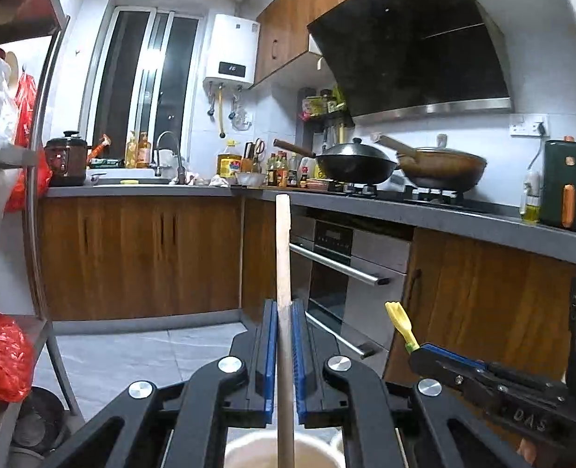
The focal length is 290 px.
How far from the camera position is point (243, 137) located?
197.0 centimetres

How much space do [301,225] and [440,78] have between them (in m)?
0.82

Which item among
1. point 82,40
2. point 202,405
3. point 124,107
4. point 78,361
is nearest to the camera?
point 202,405

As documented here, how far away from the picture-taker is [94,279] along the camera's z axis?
46.83 inches

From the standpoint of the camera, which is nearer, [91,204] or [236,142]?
[91,204]

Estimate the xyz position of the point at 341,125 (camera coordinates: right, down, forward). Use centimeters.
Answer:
(31.2, -62.9, 156.6)

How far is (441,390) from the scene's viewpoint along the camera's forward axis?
0.06 m

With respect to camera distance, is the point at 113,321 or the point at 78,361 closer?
the point at 78,361

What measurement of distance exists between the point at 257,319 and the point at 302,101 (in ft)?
4.44

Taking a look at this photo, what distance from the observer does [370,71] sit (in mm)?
1154

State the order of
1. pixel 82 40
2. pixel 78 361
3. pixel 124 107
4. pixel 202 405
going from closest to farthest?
pixel 202 405, pixel 78 361, pixel 82 40, pixel 124 107

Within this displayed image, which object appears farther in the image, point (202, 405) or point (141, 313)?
point (141, 313)

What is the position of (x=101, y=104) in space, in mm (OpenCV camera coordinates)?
(-1322, -939, 1581)

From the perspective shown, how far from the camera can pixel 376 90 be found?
1.21m

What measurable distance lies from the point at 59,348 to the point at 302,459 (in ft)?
5.00

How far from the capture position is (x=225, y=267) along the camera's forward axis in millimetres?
1538

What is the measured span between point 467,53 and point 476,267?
0.81 metres

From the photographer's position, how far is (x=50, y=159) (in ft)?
3.43

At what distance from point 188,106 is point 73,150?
980 mm

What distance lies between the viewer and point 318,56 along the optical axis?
1.31 m

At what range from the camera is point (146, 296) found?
134.1 centimetres

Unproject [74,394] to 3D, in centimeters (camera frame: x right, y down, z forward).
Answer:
(-85.9, 64.3, 77.8)

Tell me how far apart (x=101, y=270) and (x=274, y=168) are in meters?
1.20
